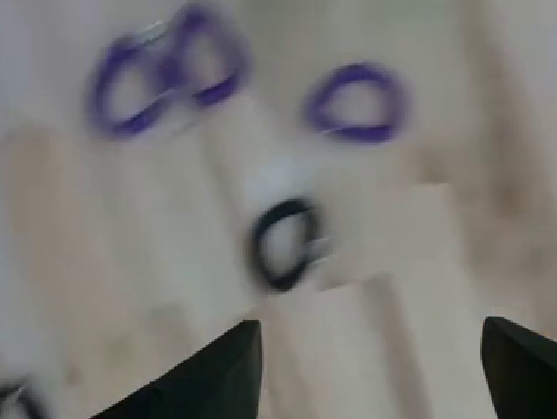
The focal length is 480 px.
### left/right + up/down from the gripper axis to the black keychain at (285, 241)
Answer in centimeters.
Left 4.2cm, down 3.5cm.

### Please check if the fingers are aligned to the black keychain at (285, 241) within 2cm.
no

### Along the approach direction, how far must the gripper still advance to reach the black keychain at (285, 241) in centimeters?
Approximately 18.3cm.

